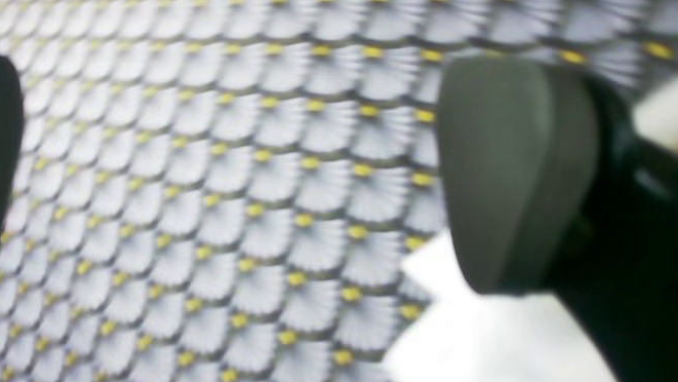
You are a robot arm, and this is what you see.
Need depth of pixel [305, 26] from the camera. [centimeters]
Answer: It's roughly 28.2 centimeters from the lens.
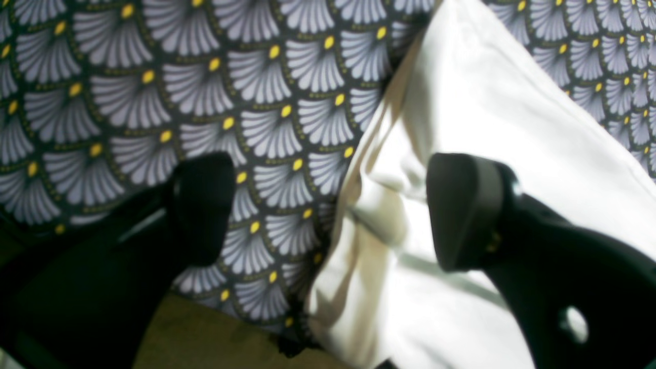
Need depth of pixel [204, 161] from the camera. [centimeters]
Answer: It's roughly 8.0 centimeters from the lens.
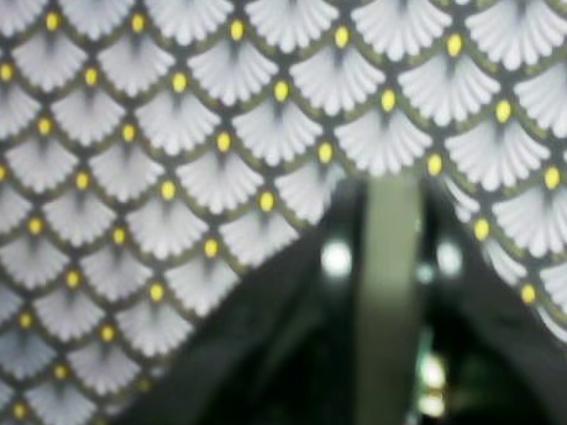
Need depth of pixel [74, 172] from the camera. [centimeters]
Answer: It's roughly 27.8 centimeters from the lens.
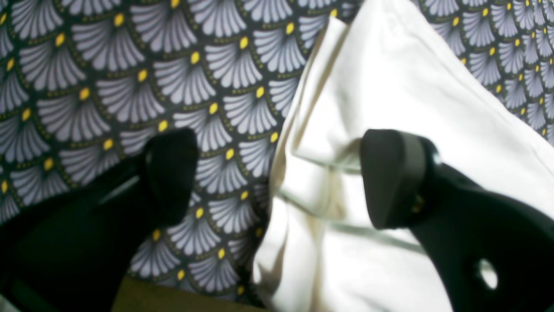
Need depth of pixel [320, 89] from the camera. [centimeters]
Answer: It's roughly 14.2 centimeters from the lens.
